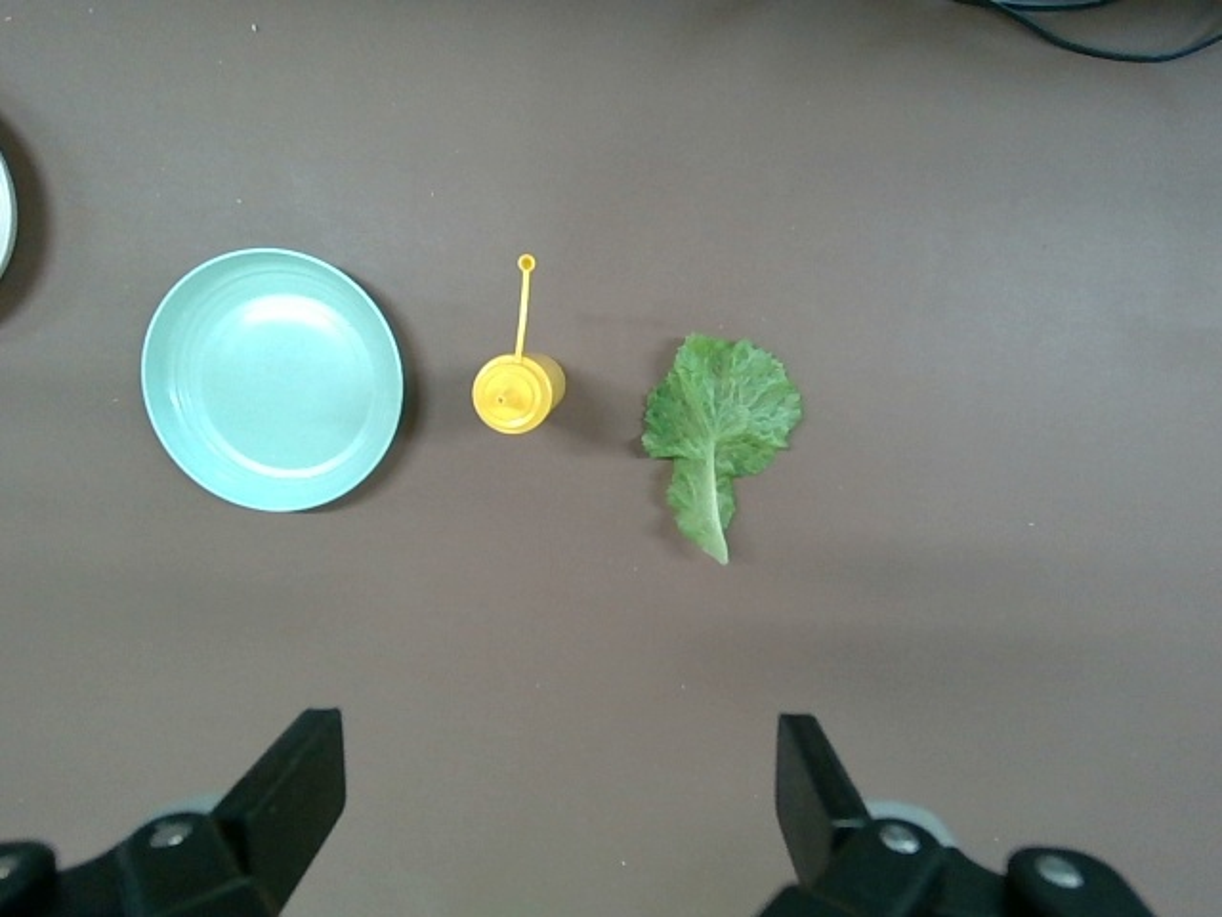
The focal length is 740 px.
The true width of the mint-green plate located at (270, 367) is 19.9 cm.
